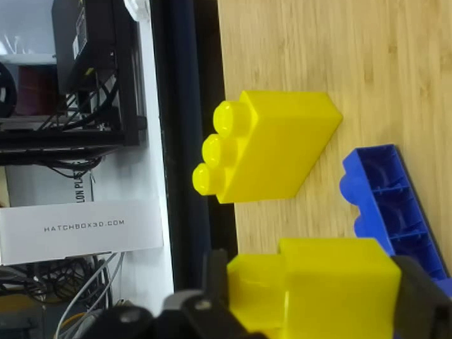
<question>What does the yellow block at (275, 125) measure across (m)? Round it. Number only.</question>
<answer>0.10</answer>
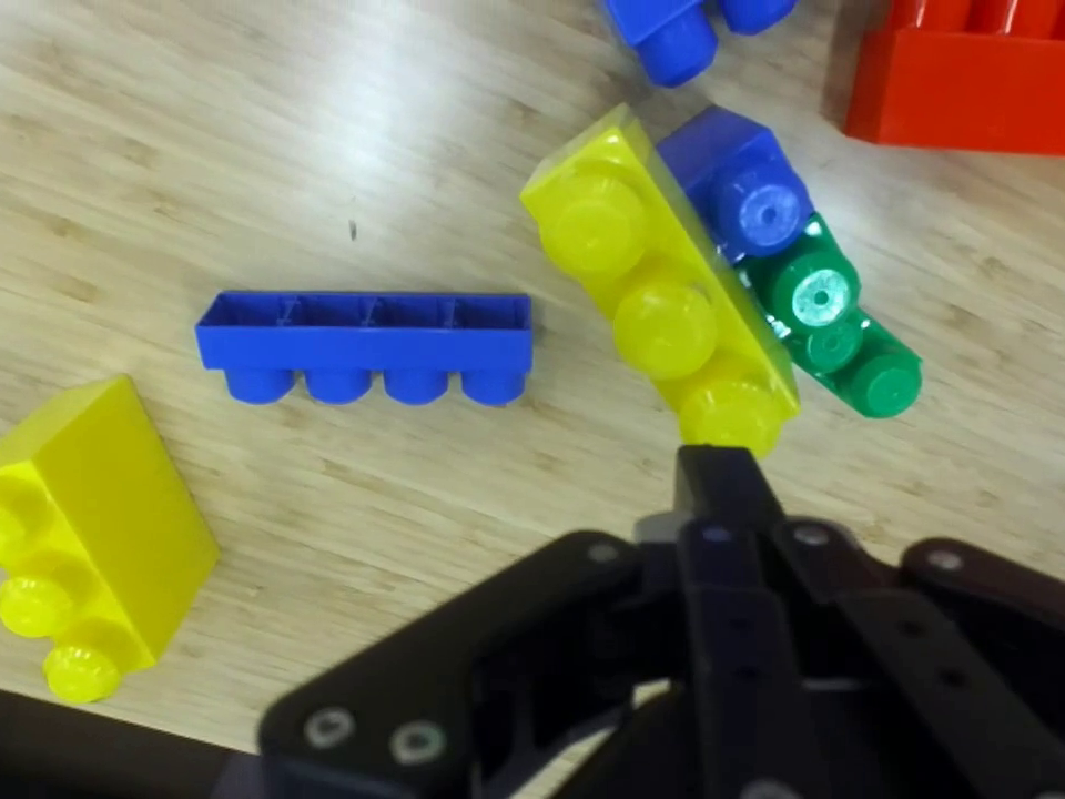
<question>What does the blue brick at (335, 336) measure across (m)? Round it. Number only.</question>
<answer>0.04</answer>
